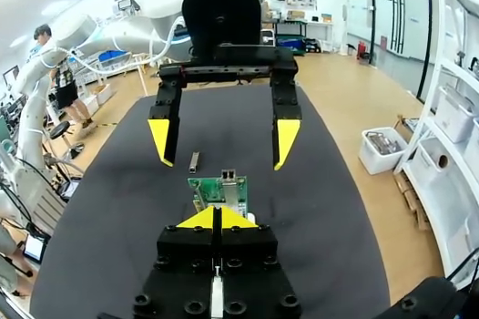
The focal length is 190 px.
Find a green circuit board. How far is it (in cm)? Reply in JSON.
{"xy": [225, 190], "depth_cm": 20.3}
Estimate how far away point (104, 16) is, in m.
3.125
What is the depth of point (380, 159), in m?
1.039
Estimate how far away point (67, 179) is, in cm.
109.0
